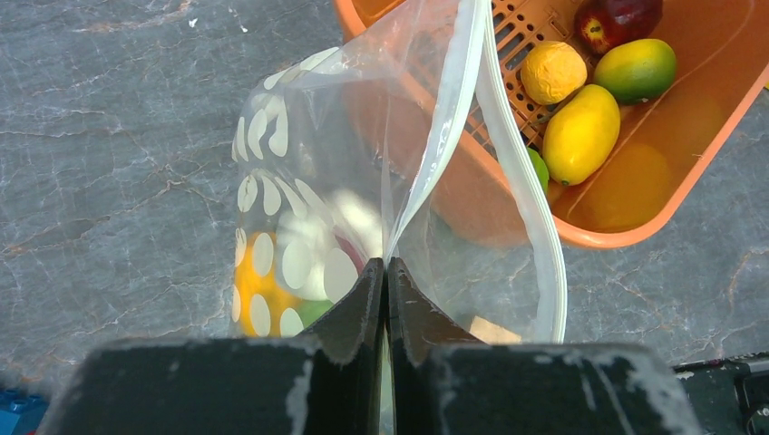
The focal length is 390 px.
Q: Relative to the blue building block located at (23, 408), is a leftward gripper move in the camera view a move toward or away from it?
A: toward
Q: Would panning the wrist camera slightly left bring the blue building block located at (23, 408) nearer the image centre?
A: yes
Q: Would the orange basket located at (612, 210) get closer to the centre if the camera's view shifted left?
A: no
